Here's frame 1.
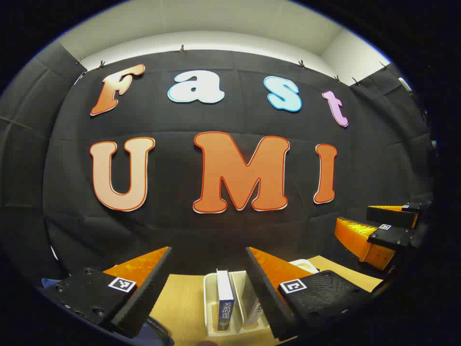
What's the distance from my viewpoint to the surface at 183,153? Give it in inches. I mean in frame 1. 19.0
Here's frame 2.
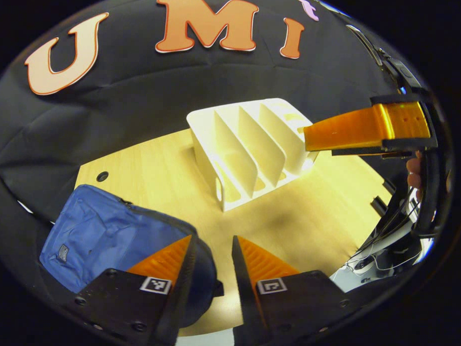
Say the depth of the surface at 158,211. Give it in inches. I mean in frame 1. 18.1
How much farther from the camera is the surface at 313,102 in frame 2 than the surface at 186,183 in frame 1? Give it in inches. 13.6
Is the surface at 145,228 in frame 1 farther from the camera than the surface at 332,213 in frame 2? yep
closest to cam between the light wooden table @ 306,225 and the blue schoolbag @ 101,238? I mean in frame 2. blue schoolbag
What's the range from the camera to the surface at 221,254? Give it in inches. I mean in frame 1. 19.9
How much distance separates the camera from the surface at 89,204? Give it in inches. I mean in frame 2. 10.1
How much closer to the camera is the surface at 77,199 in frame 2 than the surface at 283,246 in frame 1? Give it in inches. 11.9
